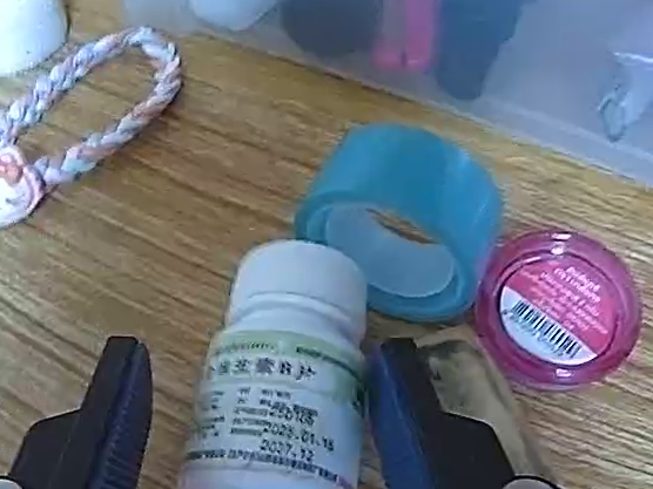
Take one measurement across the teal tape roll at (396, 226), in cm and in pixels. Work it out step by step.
True size ~ 3.6 cm
Opposite edges: (311, 178), (486, 261)
Size in pixels = sqrt((486 - 311)**2 + (261 - 178)**2) = 194 px
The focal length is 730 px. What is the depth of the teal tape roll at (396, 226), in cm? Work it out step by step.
Distance from the camera = focal length * true size / size in pixels = 730 * 3.6 / 194 = 13.5 cm
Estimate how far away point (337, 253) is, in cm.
13.2
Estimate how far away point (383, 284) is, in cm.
14.1
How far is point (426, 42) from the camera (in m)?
0.169
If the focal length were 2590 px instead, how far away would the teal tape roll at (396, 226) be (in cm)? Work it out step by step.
Distance from the camera = focal length * true size / size in pixels = 2590 * 3.6 / 194 = 48.1 cm
